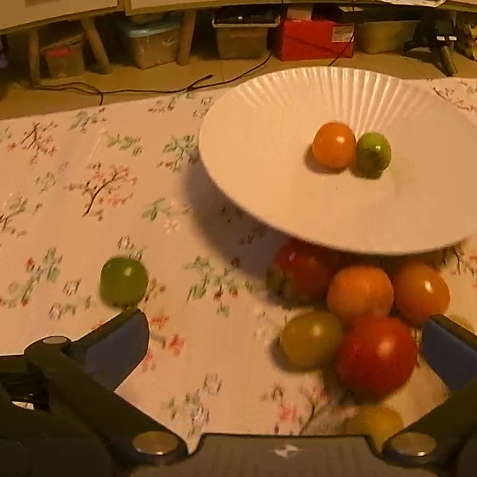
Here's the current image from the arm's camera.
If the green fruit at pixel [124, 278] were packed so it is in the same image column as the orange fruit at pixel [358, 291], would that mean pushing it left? no
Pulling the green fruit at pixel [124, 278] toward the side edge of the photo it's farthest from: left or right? right
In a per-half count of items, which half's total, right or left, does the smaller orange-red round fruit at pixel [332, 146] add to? right
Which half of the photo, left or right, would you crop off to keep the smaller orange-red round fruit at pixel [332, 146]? left
